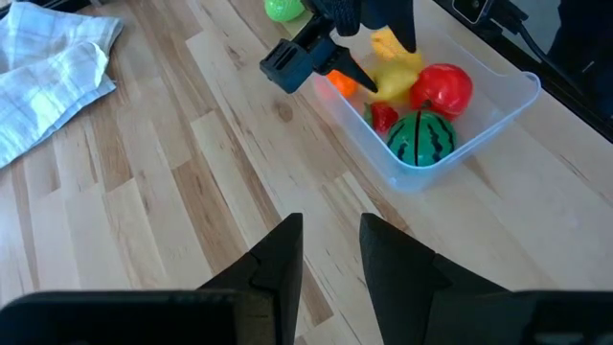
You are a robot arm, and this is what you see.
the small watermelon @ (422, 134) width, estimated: 0.054 m
